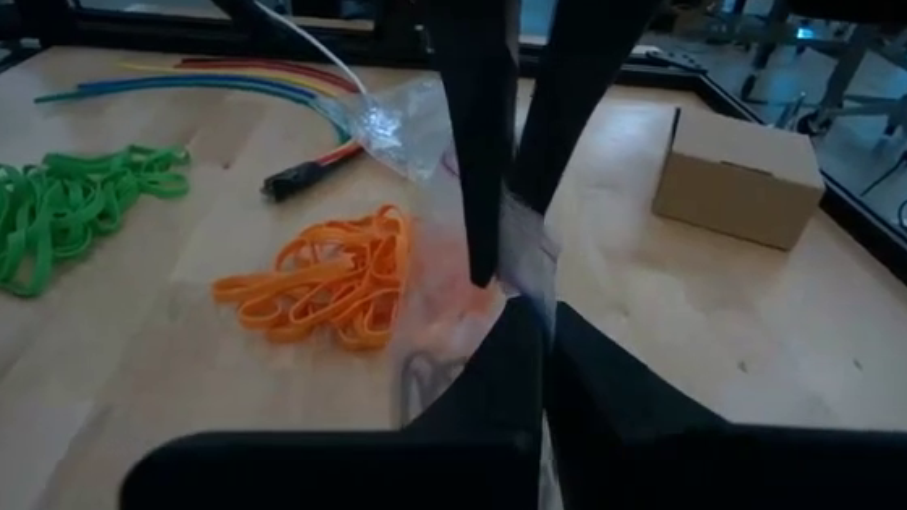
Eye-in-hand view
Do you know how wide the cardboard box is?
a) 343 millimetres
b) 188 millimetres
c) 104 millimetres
c)
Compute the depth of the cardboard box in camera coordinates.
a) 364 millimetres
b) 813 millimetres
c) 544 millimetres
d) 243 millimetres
a)
